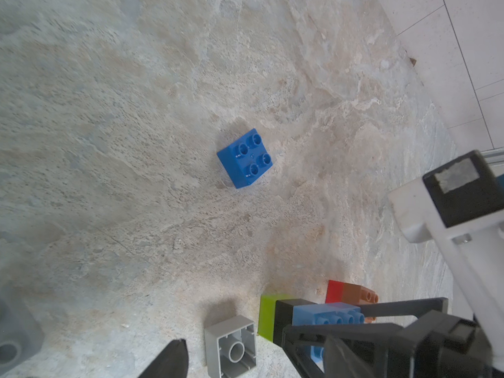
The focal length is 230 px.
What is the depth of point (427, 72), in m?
0.48
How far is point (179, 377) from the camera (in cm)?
8.3
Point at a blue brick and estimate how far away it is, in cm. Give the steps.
Location: (244, 158)
Edges: (227, 172), (265, 147)
Size in pixels = √((265 − 227)² + (172 − 147)²) = 45 px
True size ≈ 3.5 cm
Distance = focal length × true size / size in pixels = 230 × 3.5 / 45 = 17.9 cm
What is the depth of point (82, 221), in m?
0.12
